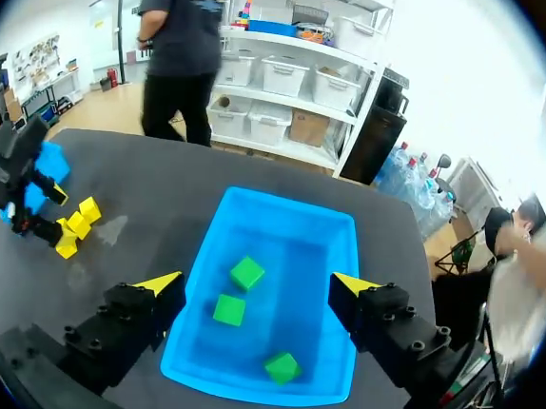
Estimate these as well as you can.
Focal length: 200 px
Prompt: Say which is nearer to the lens: the spot at x=126, y=93 or the spot at x=126, y=264.
Response: spot at x=126, y=264

Prompt: Find the depth of the spot at x=253, y=166. Report lengths in centimetres. Number only.
Response: 39.4

Prompt: If I'm looking through this camera, how far away is the spot at x=121, y=83 (centimetres)? Number only.
Response: 251.7

Prompt: Out of the spot at x=235, y=253 and the spot at x=189, y=195, which is closer in?
Response: spot at x=235, y=253

Prompt: dist the spot at x=121, y=83 to the spot at x=253, y=166 (centimetres)? Number only.
Response: 425.2

Prompt: Please tell me the depth of the spot at x=121, y=199 as seen from the camera. Report lengths in centimetres. Number only.
Response: 28.5

